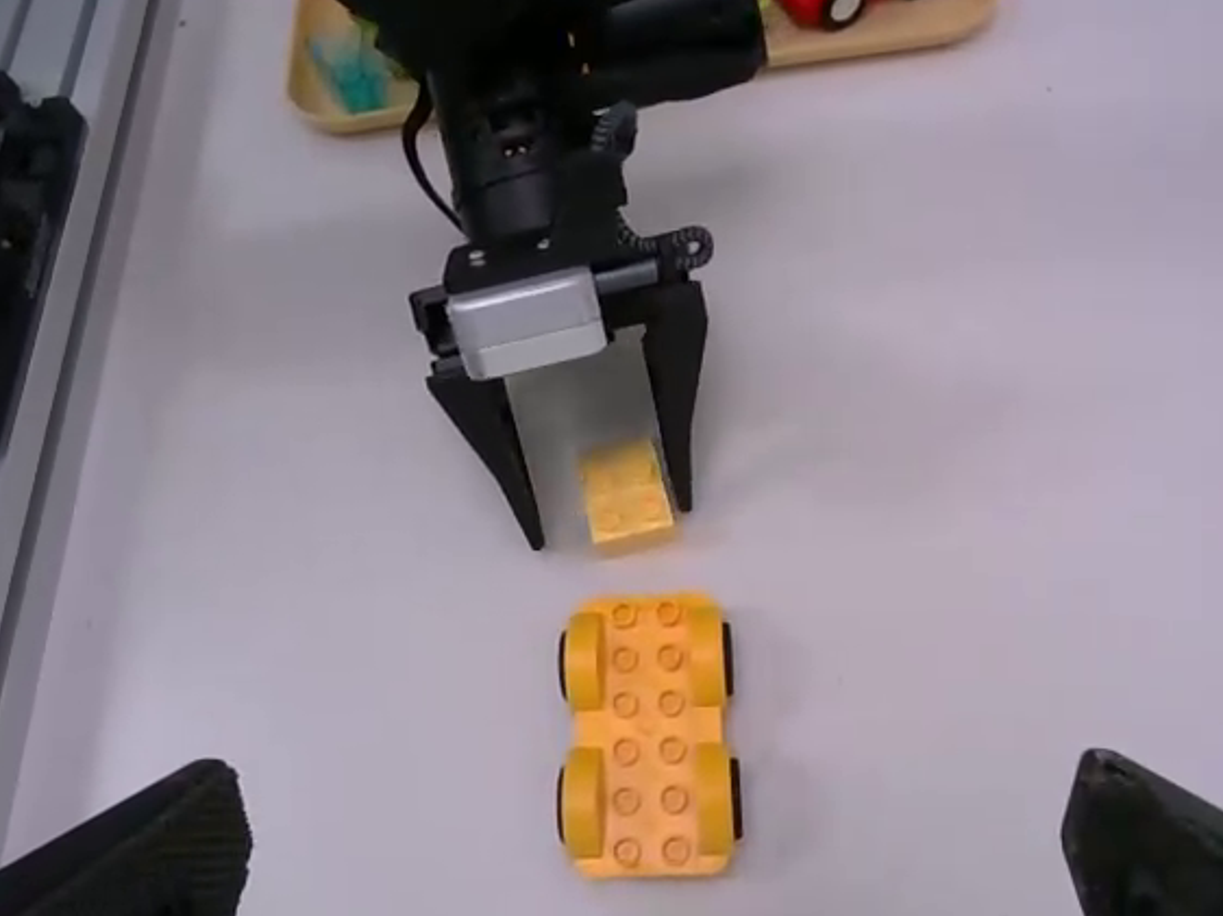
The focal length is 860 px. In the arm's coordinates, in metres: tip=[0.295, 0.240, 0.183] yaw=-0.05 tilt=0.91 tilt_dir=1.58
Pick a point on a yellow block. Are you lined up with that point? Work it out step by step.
Yellow block: pixel (651, 790)
Where the gripper would land if lowered straight down: (705, 868)
Offset right in the picture ≈ -0.016 m
Offset up in the picture ≈ 0.024 m
Picture right, in the arm's axes = (cos(yaw), sin(yaw)) = (cos(-0.05), sin(-0.05)) = (0.999, -0.050)
Picture up, in the arm's axes = (-sin(yaw), cos(yaw)) = (0.050, 0.999)
Move = offset right * picture right + offset up * picture up = -0.016 * (0.999, -0.050) + 0.024 * (0.050, 0.999) = (-0.015, 0.025) m
Target = tip + move = (0.295, 0.240) + (-0.015, 0.025) = (0.280, 0.265) m
Distance to move = sqrt((-0.015)^2 + 0.025^2) = 0.029 m
Lined up (within 0.02 m)? 0.029 >= 0.02, so no
